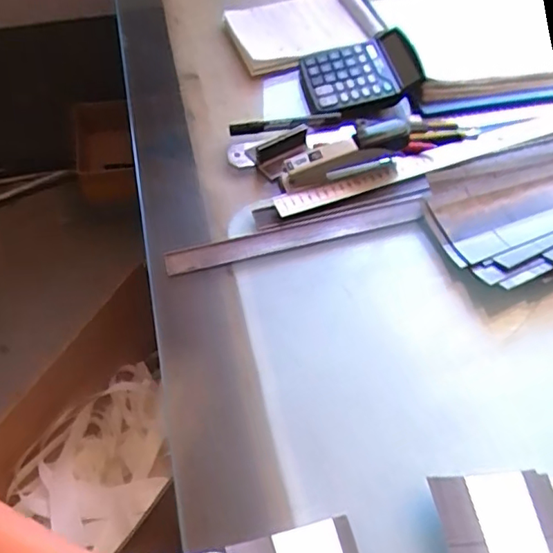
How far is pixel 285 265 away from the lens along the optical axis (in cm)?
58.9

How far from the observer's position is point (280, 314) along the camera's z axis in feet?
1.80

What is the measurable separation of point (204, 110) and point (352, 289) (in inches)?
13.88

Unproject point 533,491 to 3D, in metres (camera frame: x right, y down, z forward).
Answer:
(0.209, 0.174, 0.450)

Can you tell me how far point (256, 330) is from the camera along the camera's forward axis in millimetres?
537

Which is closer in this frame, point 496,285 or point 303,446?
point 303,446

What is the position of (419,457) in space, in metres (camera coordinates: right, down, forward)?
(0.124, 0.156, 0.477)

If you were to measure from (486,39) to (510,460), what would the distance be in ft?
2.95

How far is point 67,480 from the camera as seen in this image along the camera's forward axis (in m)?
0.93

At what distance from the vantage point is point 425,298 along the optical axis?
0.56 meters

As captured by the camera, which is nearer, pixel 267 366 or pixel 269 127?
pixel 267 366

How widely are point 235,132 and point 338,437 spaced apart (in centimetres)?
40.5

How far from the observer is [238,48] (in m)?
0.88

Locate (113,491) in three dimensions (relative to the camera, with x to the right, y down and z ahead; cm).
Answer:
(-25.9, 34.1, 88.1)

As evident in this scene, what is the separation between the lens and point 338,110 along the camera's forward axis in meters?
0.74

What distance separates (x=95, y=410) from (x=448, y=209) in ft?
2.30

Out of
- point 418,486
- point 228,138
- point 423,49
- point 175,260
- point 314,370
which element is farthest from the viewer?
point 423,49

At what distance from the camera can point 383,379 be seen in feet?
1.70

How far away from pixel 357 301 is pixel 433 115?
342mm

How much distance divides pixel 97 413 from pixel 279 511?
2.079 feet

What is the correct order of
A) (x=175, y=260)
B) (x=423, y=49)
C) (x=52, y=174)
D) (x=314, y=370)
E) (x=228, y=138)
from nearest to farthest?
1. (x=314, y=370)
2. (x=175, y=260)
3. (x=228, y=138)
4. (x=423, y=49)
5. (x=52, y=174)

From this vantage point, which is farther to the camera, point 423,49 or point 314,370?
point 423,49

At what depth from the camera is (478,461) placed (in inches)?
18.68
